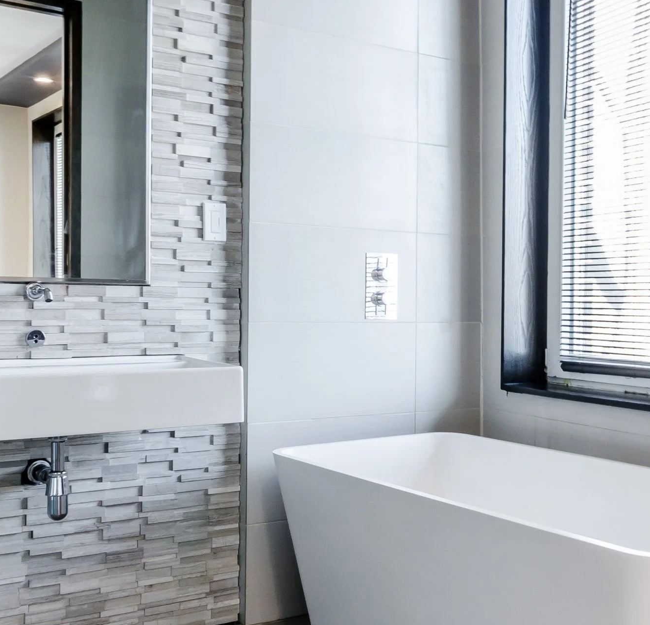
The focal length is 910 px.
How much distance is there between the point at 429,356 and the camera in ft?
10.7

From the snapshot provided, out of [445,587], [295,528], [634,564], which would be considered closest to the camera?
[634,564]

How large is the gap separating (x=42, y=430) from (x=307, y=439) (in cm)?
102

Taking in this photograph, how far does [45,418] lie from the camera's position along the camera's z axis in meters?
2.20

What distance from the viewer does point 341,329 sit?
3040 mm

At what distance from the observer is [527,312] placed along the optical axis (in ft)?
10.6

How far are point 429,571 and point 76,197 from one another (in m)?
1.46

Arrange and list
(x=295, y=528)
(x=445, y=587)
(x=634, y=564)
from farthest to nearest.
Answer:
(x=295, y=528)
(x=445, y=587)
(x=634, y=564)

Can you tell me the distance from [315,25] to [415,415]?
4.55ft

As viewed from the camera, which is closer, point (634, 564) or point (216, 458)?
point (634, 564)

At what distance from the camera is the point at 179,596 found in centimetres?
285

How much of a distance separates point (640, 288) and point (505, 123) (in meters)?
0.82

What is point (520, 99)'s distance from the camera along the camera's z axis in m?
3.23

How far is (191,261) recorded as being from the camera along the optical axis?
9.33 feet

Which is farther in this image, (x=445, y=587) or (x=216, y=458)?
(x=216, y=458)

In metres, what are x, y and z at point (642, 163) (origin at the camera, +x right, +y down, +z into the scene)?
(1.00, -0.47, 2.79)

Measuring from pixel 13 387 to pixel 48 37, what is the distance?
109 centimetres

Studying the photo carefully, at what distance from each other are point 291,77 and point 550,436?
4.83 ft

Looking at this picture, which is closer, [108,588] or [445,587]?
[445,587]

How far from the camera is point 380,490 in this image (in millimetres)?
2192

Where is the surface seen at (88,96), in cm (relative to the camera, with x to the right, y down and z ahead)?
(-69, -64, 268)

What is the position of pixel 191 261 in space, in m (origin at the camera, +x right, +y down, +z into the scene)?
(-0.42, -0.16, 2.84)

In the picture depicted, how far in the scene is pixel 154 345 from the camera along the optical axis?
2792 millimetres
